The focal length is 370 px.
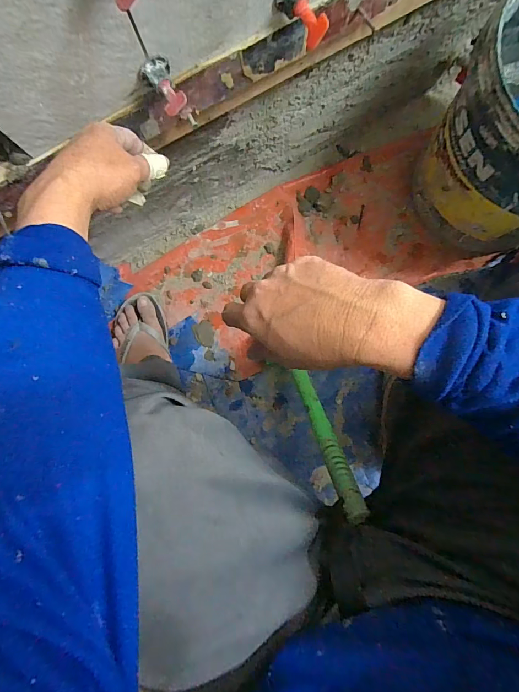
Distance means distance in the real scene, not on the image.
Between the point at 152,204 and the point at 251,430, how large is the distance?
45.1 cm

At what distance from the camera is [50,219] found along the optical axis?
240 mm

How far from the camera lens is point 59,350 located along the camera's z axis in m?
0.207

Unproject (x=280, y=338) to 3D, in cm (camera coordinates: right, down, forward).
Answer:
(1.4, -0.7, 26.9)

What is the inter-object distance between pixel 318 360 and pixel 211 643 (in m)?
0.209

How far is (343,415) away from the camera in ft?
2.388

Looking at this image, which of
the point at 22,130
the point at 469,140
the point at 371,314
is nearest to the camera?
the point at 371,314

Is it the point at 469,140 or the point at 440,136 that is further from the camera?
the point at 440,136

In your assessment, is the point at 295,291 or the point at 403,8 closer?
the point at 295,291

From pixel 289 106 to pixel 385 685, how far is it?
0.646 metres

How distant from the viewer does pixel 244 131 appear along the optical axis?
0.552m

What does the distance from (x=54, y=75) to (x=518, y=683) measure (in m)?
0.533

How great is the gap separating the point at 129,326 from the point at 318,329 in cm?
54.1

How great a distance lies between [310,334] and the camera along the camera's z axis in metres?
0.255

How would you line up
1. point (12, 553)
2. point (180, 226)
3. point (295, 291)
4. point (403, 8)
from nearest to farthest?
point (12, 553) < point (295, 291) < point (403, 8) < point (180, 226)

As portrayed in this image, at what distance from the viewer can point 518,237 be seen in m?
0.606

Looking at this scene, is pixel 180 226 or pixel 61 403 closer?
pixel 61 403

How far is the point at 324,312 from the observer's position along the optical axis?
25.1 cm

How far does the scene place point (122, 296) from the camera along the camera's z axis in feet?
2.389

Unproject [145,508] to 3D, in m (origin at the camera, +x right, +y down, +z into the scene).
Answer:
(-0.075, 0.104, 0.244)

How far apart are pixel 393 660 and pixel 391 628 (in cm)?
2.7

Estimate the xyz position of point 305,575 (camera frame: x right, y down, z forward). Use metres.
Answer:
(0.039, 0.204, 0.355)

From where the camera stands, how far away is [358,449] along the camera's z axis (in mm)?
724
